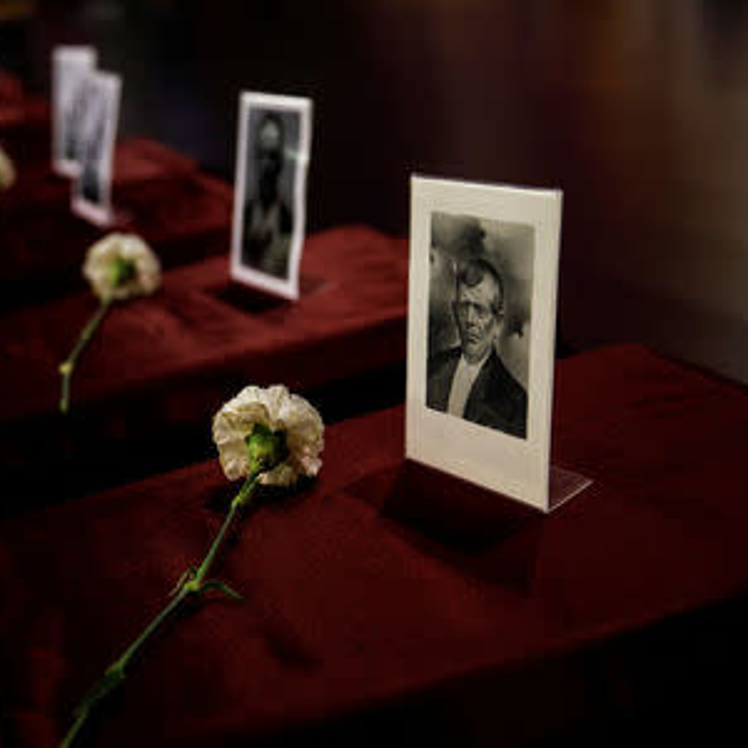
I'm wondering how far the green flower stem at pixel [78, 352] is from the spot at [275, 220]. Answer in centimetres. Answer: Around 20.7 centimetres
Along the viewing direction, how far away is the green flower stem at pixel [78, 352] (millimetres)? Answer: Around 1317 millimetres
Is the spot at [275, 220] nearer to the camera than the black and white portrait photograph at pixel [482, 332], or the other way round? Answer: The black and white portrait photograph at pixel [482, 332]
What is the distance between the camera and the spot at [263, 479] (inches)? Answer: Around 39.9 inches
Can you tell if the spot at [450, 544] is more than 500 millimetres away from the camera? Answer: Yep
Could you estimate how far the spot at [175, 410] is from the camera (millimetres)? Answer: Around 1250 millimetres
